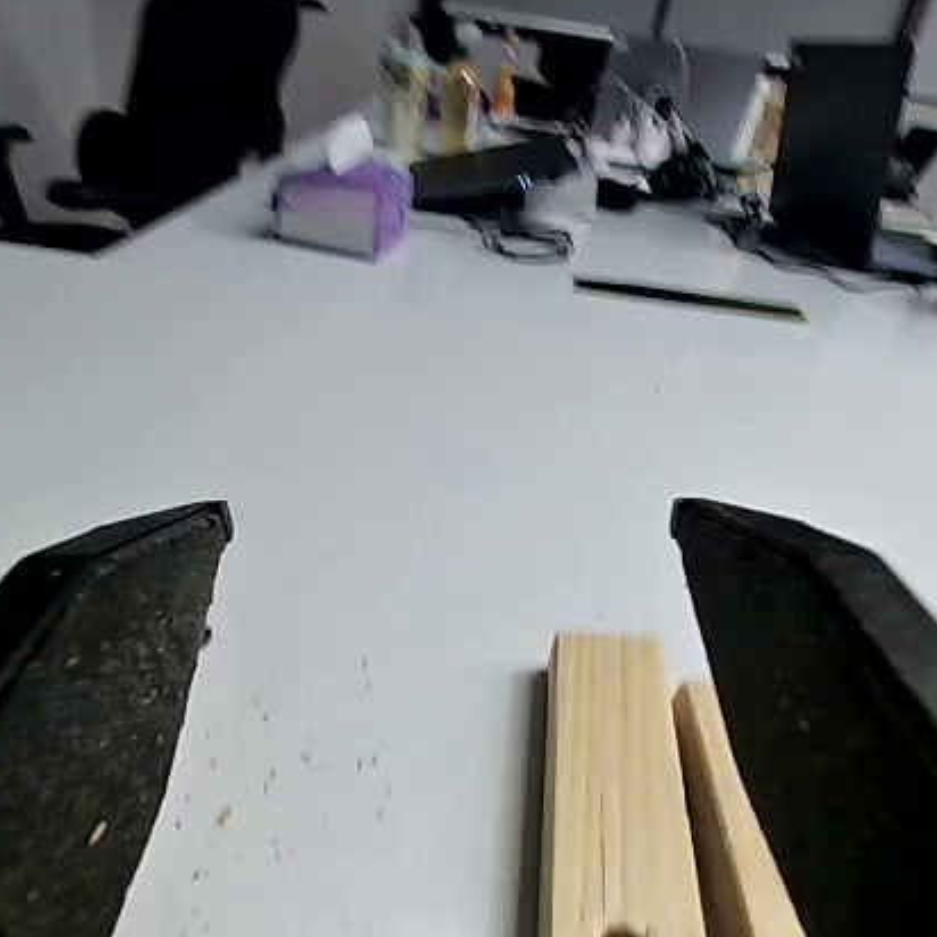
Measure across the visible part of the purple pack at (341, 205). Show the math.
True size ≈ 7.1 cm
Edge pixels: (331, 248), (350, 168)
Apparent size = √((350 - 331)² + (248 - 168)²) = 82 px
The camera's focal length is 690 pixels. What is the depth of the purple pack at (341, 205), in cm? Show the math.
Depth = focal length · true size / apparent size = 690 · 7.1 / 82 = 59.7 cm
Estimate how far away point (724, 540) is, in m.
0.08
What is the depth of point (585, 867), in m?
0.17
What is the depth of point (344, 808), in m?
0.19
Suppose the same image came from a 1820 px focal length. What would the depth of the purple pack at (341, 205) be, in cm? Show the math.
Depth = focal length · true size / apparent size = 1820 · 7.1 / 82 = 157.6 cm
